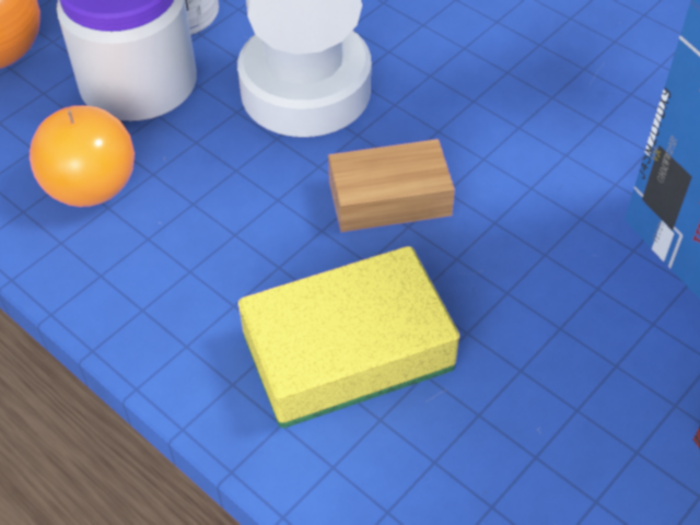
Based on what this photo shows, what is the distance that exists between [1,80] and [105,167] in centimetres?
17.1

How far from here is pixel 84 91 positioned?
0.756 m

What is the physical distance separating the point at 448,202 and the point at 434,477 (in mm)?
189

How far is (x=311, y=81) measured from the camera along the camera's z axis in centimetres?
73.8

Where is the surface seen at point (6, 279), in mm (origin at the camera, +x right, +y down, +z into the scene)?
(-219, 11, 683)

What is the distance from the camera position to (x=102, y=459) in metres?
1.512

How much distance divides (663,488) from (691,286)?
139mm

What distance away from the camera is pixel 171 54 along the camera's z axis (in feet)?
2.403

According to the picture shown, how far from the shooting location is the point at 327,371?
0.596 m

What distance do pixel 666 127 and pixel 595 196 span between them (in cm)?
10.2

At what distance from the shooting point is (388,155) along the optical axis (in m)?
0.708

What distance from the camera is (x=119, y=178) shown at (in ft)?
2.278

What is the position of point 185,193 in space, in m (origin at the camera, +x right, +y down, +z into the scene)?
(-0.111, -0.047, 0.726)

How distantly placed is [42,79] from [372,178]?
10.81 inches

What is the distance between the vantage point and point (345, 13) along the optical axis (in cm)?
68.0

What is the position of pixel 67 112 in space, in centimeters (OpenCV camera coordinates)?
(-18.2, -9.7, 69.0)

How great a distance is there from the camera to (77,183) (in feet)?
2.229
